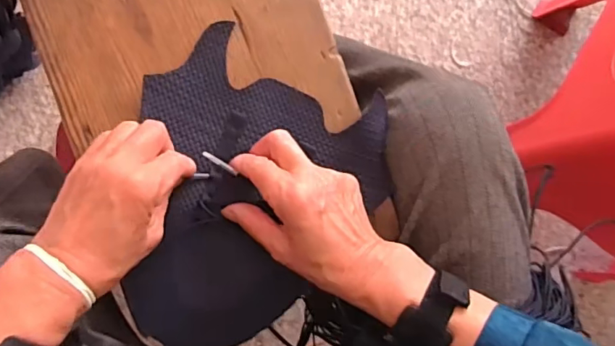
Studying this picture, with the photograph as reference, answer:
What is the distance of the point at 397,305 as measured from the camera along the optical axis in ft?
1.123

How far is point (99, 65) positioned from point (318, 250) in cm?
23.0

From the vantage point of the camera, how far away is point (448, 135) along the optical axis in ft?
1.300

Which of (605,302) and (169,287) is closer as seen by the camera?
(169,287)

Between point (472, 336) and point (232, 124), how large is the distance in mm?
241

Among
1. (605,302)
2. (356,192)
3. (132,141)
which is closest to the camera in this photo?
(132,141)

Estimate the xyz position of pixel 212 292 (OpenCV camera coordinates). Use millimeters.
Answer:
(-76, 96, 407)

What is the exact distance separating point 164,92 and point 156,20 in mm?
62

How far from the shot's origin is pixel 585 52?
2.110ft

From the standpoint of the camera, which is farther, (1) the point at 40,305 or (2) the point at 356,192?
(2) the point at 356,192

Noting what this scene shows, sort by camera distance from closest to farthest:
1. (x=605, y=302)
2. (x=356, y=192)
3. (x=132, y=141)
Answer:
1. (x=132, y=141)
2. (x=356, y=192)
3. (x=605, y=302)

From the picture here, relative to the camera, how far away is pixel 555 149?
635mm

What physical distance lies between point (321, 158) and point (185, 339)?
0.182 meters

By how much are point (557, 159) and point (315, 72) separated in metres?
0.375

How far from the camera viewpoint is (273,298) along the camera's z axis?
0.418m

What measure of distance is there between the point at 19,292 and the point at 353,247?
0.211 meters

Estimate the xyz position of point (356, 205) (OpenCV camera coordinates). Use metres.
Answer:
(0.037, 0.024, 0.381)

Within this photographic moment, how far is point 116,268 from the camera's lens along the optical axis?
0.332m

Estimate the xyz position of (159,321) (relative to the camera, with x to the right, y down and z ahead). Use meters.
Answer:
(-0.116, 0.116, 0.396)

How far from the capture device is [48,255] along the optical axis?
0.318 metres

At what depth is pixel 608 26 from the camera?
63.7cm

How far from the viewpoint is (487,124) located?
1.316ft

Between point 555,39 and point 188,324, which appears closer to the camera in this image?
point 188,324
